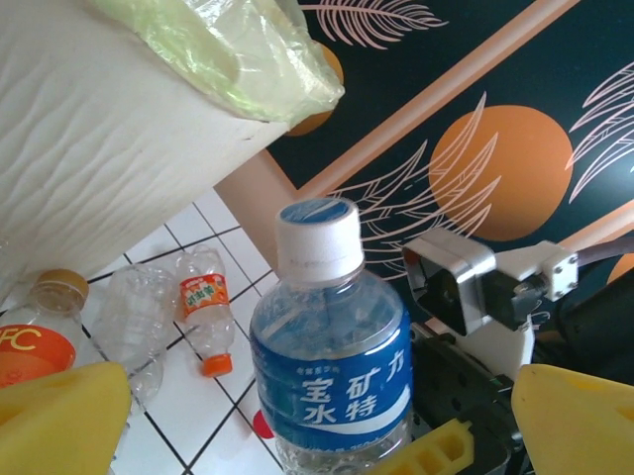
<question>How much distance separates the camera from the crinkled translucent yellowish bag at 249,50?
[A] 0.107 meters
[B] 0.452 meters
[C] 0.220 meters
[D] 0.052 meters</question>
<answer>C</answer>
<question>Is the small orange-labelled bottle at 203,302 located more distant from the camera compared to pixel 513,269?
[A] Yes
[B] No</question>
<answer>A</answer>
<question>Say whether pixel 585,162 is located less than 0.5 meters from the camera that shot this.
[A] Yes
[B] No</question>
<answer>B</answer>
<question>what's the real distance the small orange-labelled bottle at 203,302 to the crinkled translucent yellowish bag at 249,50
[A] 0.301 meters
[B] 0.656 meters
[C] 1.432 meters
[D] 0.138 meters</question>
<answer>A</answer>
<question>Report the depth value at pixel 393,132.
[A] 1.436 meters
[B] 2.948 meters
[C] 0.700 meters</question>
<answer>C</answer>
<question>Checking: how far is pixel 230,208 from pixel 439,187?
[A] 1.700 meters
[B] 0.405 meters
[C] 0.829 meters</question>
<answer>B</answer>
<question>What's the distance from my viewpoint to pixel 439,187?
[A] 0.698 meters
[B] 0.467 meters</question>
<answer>A</answer>
